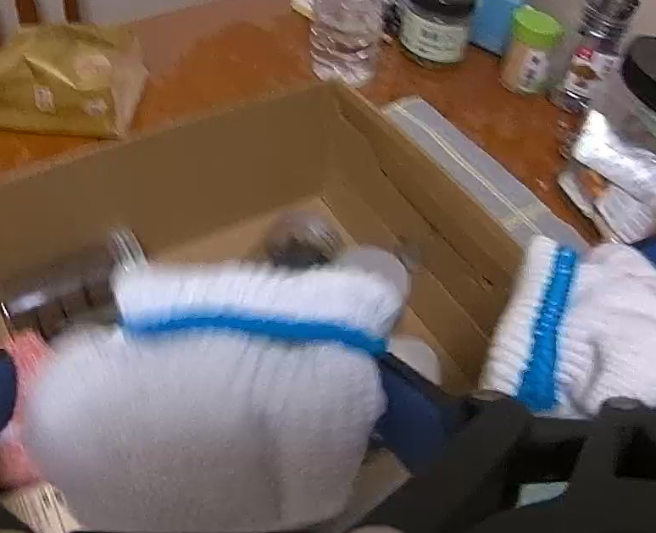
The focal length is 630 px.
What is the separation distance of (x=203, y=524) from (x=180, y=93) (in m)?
0.487

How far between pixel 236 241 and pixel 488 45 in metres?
0.394

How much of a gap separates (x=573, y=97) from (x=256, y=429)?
0.573 m

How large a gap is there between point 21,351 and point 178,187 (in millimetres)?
142

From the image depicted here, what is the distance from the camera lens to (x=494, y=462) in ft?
0.279

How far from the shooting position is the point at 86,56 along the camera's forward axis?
0.474 metres

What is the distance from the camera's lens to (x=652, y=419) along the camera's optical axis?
0.095 metres

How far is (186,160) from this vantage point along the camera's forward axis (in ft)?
1.231

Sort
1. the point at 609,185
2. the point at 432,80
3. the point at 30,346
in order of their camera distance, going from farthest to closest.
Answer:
the point at 432,80 → the point at 609,185 → the point at 30,346

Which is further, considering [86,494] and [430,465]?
[86,494]

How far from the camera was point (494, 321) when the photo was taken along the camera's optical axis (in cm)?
36.0

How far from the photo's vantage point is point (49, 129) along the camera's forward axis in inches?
19.43

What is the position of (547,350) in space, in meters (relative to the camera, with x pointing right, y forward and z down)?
(0.066, 0.179, 0.025)

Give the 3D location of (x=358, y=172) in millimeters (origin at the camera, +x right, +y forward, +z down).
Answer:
(21, 426, -63)

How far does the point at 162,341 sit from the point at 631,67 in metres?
0.414

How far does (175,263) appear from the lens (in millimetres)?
420

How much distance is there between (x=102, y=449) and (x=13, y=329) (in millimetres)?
248

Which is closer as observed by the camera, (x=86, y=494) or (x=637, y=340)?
(x=86, y=494)

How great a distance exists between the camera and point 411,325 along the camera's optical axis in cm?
41.7

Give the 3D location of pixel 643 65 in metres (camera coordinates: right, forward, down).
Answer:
(0.235, 0.400, -0.135)

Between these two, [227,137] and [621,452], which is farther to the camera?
[227,137]

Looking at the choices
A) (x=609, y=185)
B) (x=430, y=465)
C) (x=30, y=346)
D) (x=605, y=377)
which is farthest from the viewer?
(x=609, y=185)

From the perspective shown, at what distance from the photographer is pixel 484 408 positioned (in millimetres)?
106
